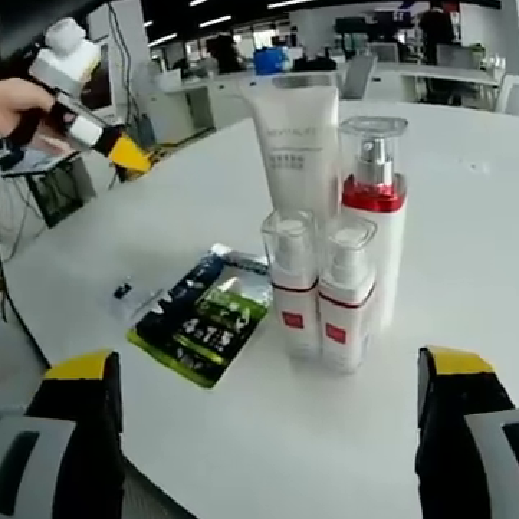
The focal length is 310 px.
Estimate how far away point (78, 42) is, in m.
0.23
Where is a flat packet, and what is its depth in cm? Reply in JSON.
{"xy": [204, 317], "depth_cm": 27.4}
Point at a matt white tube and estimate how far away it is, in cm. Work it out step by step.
Location: (295, 155)
Opposite edges: (260, 153), (338, 153)
Size in the image = 338 - 260 = 78 px
Physical size ~ 5.2 cm
Depth = focal length * physical size / size in the image = 310 * 5.2 / 78 = 20.7 cm
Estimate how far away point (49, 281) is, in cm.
36.6
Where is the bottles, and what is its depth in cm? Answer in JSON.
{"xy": [348, 285], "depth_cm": 15.8}
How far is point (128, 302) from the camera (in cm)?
30.9
